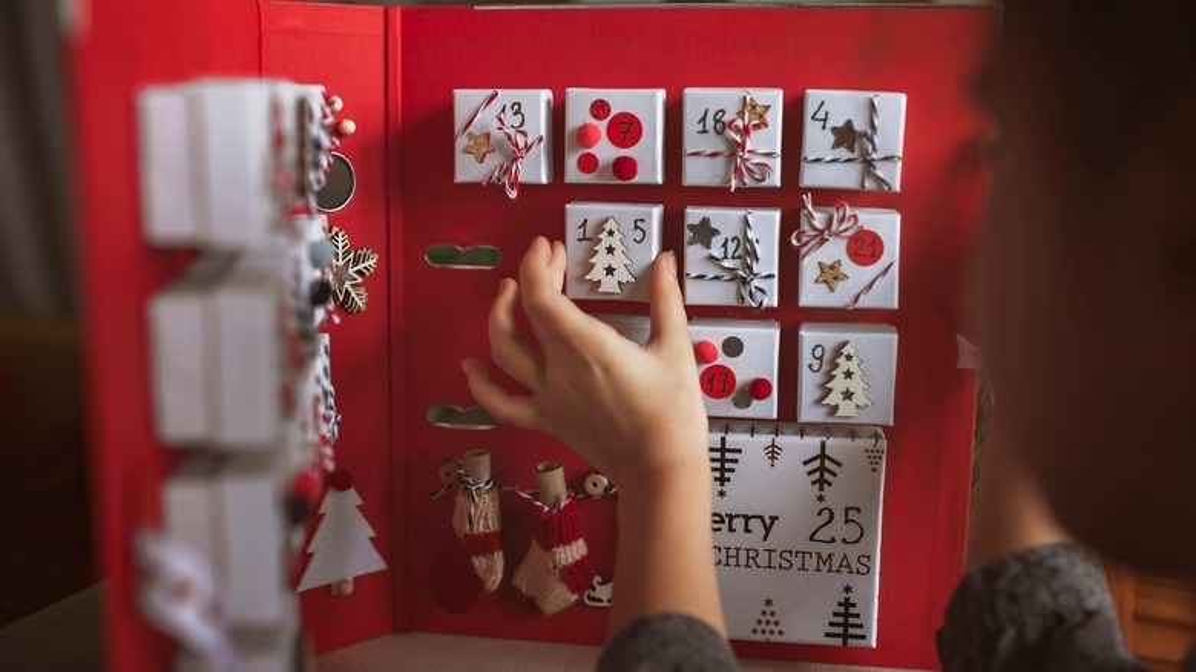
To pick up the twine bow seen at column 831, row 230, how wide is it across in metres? 0.035 m.
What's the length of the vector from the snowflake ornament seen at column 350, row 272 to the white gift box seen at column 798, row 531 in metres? 0.261 m.
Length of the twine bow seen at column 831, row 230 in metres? 0.057 m.
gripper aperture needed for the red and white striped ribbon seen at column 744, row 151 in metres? 0.045 m.
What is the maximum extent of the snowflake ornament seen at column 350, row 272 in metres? 0.039 m.
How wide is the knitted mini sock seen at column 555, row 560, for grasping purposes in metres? 0.034 m.
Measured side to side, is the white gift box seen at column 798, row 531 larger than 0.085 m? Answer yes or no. Yes.
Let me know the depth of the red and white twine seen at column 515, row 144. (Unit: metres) 0.861 m.
